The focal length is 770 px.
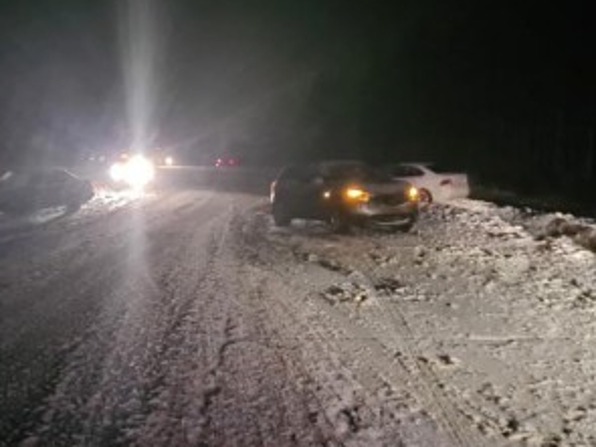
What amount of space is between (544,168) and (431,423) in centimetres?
3638

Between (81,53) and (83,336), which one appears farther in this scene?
(81,53)

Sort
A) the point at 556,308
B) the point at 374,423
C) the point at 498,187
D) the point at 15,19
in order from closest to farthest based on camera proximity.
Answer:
the point at 374,423 → the point at 556,308 → the point at 498,187 → the point at 15,19

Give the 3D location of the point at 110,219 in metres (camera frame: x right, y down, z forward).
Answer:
(-4.39, -0.09, 17.68)

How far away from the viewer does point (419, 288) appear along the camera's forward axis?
9211 mm

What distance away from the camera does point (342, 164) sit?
647 inches

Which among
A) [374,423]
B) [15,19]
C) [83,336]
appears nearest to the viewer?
[374,423]

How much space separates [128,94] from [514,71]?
144 feet

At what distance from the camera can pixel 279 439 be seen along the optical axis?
170 inches

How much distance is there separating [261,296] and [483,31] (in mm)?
38253

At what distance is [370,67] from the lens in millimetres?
61379

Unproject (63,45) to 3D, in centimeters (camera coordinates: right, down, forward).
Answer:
(-1644, -1246, 5322)

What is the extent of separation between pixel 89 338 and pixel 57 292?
2.24 m

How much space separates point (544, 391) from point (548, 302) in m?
3.24

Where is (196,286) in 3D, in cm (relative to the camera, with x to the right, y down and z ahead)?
(-119, 74, 895)

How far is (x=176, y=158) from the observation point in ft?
154

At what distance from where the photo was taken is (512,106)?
44621mm

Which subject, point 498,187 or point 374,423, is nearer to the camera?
point 374,423

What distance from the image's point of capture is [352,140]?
65.2m

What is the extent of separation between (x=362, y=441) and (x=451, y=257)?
7.55 meters

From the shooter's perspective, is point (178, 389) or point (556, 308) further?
point (556, 308)

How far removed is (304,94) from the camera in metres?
78.4

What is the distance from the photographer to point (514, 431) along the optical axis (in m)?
4.62
